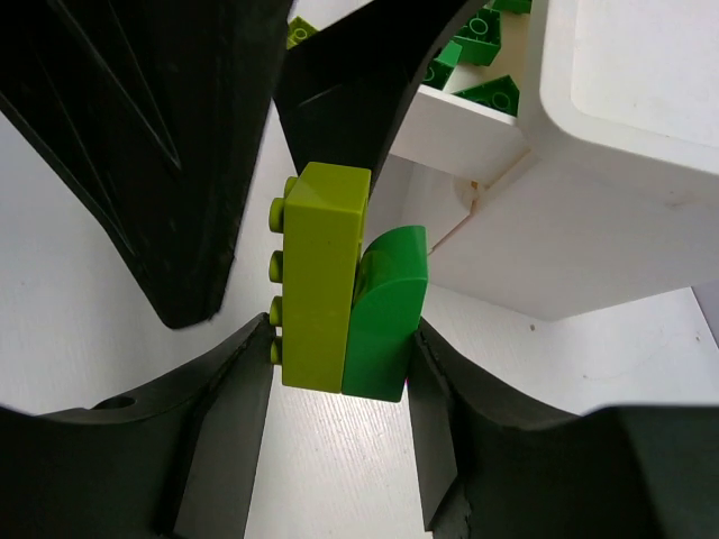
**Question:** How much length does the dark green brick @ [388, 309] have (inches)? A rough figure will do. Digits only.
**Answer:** 2

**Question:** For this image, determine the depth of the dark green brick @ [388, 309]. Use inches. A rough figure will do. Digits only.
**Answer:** 5

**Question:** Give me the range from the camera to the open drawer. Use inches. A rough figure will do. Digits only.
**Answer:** 9

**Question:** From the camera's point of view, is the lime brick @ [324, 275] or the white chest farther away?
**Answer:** white chest

